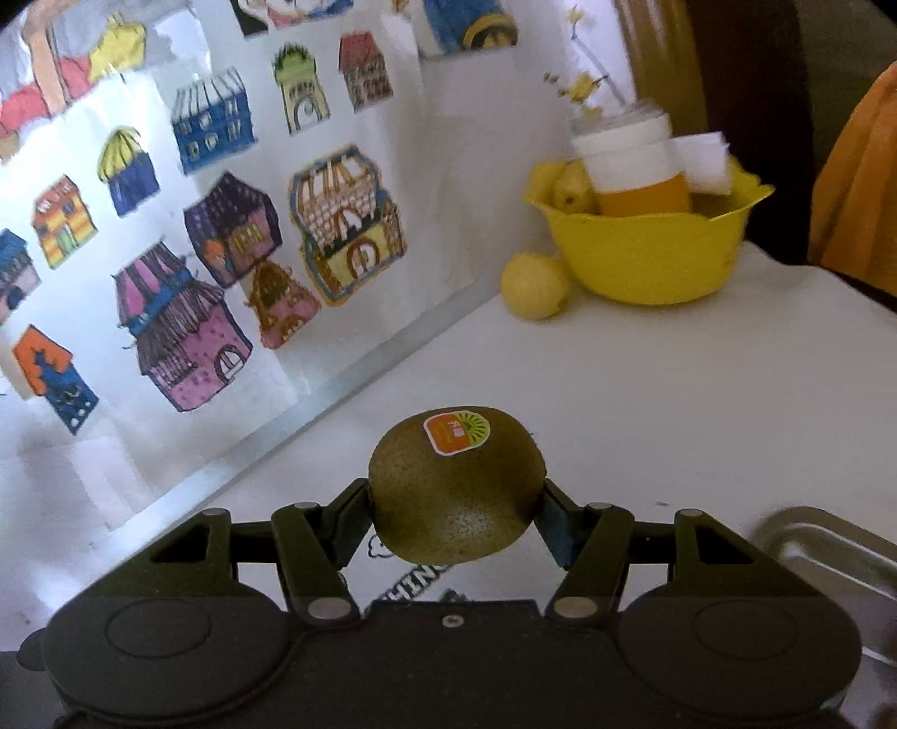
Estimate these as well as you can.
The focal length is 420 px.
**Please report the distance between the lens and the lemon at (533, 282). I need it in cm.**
Roughly 32.5 cm from the viewpoint.

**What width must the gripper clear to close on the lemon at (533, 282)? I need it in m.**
Close to 0.057 m.

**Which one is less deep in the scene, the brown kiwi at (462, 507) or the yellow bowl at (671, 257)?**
The nearer one is the brown kiwi.

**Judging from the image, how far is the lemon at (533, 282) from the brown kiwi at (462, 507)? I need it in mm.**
About 250 mm.

